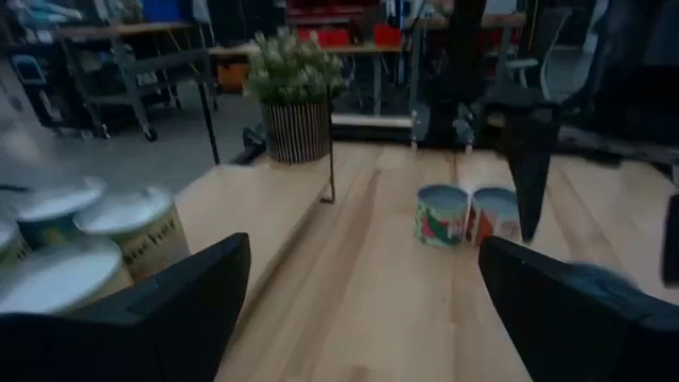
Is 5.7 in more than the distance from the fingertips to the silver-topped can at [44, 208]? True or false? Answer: false
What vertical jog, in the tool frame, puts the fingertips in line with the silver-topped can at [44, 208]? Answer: down 1.8 in
